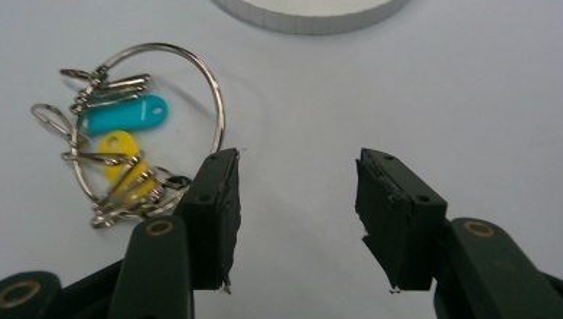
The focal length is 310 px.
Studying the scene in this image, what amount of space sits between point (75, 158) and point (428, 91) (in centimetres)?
19.9

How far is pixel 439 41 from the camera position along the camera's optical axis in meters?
0.20

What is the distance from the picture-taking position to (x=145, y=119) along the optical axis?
168 mm

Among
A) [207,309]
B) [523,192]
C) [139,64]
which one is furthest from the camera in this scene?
[139,64]

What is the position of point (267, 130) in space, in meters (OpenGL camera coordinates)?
(-0.008, 0.016, -0.174)

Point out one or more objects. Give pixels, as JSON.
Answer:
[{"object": "key ring", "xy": [132, 149]}]

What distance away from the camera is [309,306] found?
0.15 meters

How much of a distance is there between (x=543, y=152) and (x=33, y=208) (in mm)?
272

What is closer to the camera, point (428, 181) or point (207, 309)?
point (207, 309)

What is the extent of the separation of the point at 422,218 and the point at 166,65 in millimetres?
169

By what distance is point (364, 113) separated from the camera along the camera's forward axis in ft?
0.59

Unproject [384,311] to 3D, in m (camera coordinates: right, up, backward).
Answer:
(0.047, -0.070, -0.146)

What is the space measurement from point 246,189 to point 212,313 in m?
0.06

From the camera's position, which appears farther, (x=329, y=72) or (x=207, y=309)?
(x=329, y=72)

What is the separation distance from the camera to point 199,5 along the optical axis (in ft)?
0.66

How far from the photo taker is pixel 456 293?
0.07 metres

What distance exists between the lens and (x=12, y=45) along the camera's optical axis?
190mm

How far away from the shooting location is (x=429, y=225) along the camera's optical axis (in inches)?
2.80
